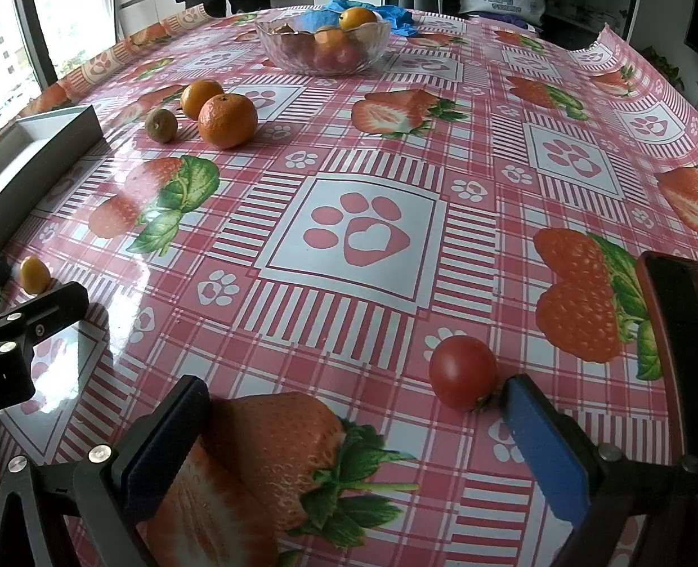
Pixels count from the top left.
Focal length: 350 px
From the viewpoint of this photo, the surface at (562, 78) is 305 millimeters away.
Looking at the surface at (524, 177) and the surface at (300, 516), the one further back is the surface at (524, 177).
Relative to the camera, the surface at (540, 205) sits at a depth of 166 millimeters.
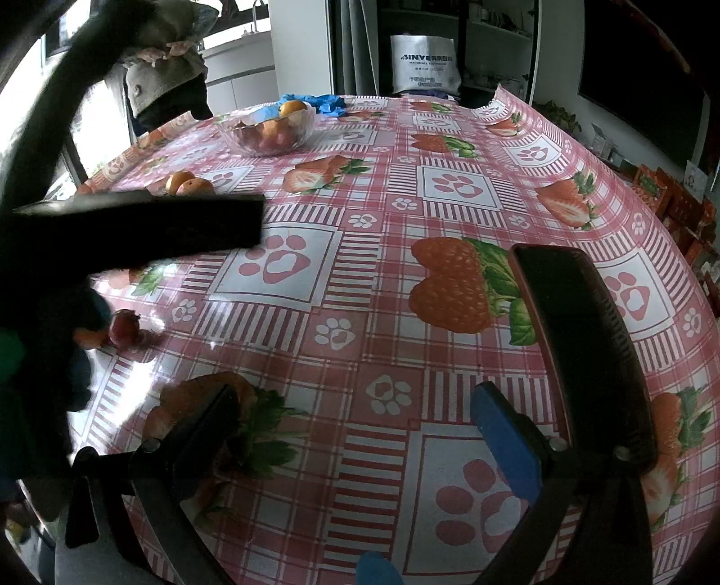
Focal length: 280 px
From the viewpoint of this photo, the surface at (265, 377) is 120 millimeters away.
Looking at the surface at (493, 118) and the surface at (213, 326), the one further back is the surface at (493, 118).
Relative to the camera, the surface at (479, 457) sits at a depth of 93 millimeters.
